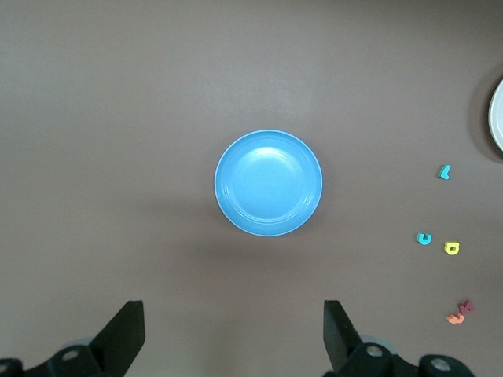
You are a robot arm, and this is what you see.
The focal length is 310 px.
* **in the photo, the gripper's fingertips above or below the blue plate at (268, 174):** below
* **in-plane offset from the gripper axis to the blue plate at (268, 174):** right by 4 cm, up by 6 cm
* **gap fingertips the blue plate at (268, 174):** 42 cm
